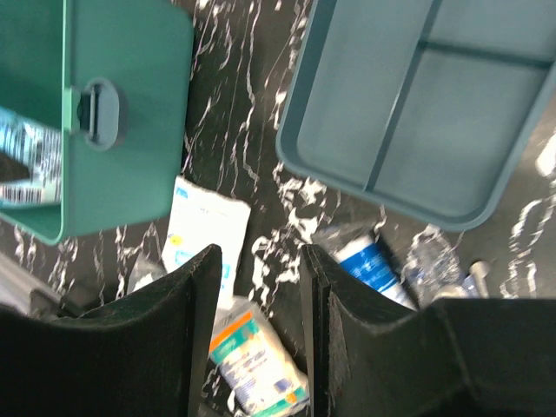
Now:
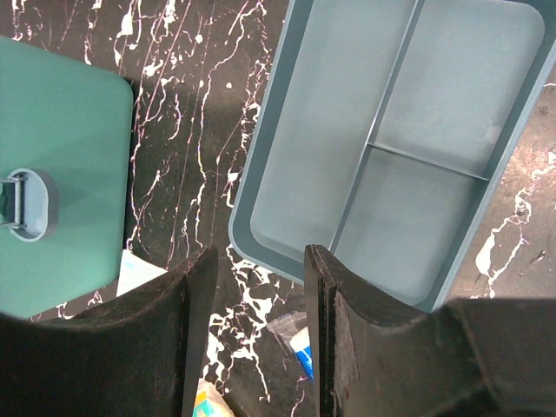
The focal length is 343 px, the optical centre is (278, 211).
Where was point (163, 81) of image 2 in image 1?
[216, 9]
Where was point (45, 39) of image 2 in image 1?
out of view
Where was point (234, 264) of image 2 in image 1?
[280, 186]
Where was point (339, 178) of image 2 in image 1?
[387, 85]
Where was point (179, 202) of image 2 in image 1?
[228, 129]
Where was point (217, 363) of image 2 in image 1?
[262, 288]
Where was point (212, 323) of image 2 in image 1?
[258, 248]
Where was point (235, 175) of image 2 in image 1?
[283, 95]
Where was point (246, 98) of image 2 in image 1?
[293, 19]
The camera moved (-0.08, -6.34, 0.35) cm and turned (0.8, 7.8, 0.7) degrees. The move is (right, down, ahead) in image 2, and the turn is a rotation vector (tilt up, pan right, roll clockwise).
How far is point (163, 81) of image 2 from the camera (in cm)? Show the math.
Same point in image 1: (216, 9)
Lens distortion: small
Corrected for the turn = (216, 9) rotated by (-0.8, -7.8, -0.7) degrees = (164, 10)
Shift in y = 10 - 81 = -71 px
Pixels from centre = 10 - 211 = -201 px
Depth = (focal length × move down - pixels from centre × move ahead) / shift = (343 × (-6.34) - (-201) × 0.35) / (-71) = (-2174.62 - (-70.35)) / (-71) = -2104.27 / (-71) = 29.6 cm
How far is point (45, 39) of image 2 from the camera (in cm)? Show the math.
Same point in image 1: out of view, so can't triangulate
Estimated depth ≈ 34.7 cm
